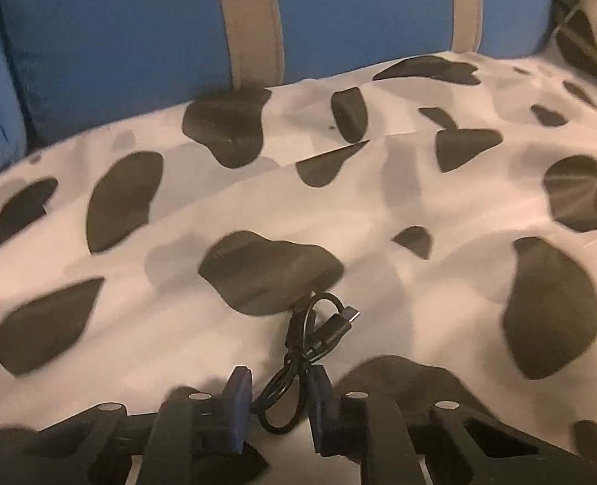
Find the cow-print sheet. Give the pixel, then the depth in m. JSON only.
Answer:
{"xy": [449, 223], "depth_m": 0.221}

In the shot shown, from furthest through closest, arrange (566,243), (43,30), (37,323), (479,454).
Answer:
(43,30), (566,243), (37,323), (479,454)

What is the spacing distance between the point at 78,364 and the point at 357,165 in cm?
18.6

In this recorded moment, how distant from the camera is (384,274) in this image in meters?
0.202

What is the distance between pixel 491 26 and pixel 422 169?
0.260 m

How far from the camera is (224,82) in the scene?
30.6 centimetres

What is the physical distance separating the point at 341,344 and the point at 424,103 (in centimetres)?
20.8

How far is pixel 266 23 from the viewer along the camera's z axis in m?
0.289

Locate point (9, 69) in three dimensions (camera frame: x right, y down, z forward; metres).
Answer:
(-0.225, -0.144, 0.245)

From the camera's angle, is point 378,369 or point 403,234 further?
point 403,234

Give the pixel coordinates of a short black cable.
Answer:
(311,333)

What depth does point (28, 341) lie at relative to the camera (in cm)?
15.5

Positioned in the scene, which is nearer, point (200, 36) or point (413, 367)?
point (413, 367)

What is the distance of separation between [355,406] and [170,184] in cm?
19.0

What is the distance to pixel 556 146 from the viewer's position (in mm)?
245

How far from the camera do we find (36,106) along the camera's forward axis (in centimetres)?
26.8

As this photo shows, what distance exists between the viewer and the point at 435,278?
0.649 feet

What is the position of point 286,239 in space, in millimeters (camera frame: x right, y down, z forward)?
(-6, -2, 217)

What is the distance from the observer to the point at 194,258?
205mm
